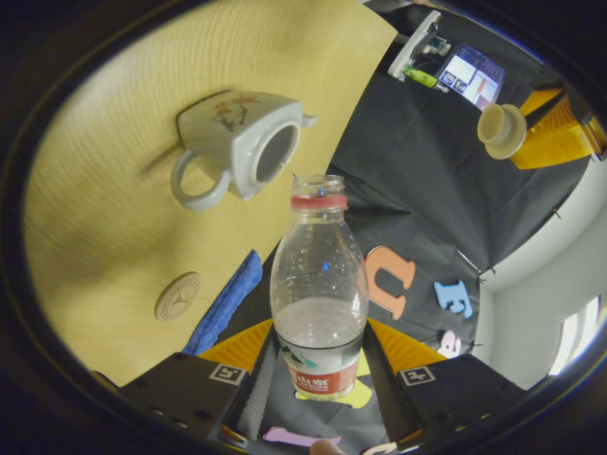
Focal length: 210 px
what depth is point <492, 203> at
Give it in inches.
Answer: 32.5 in.
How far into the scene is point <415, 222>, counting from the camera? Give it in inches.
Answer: 43.8 in.
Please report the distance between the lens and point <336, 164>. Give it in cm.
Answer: 103.8 cm.
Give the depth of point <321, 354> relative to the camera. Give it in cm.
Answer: 10.1 cm.
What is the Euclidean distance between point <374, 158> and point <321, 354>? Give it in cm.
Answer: 100.5 cm.
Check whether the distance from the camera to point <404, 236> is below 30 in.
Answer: Nope.
